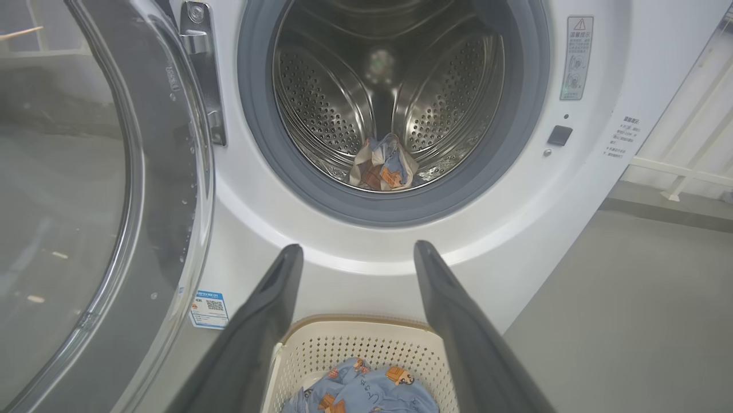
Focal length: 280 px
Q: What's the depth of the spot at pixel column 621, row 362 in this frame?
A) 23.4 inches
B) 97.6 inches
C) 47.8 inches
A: A
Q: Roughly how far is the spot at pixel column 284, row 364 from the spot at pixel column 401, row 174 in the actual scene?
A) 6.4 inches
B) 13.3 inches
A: B
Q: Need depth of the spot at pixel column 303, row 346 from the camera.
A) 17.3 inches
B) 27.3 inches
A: A
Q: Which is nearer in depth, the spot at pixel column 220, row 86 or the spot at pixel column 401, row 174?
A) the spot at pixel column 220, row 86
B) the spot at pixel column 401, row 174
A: A
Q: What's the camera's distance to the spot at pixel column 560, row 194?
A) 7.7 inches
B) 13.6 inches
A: B
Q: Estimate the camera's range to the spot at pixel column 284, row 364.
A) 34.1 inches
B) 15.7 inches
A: B
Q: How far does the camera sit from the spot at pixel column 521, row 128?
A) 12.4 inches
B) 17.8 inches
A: A
